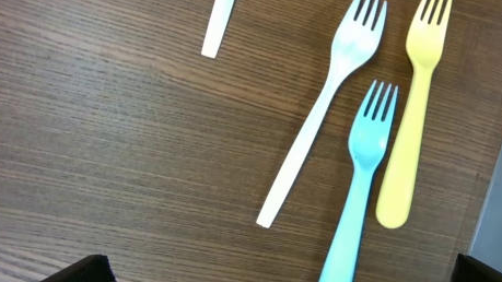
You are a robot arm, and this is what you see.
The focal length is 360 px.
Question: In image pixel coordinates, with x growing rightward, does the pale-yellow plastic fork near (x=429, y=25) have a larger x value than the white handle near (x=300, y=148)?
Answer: yes

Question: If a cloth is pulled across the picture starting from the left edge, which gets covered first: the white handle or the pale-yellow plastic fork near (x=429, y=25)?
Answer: the white handle

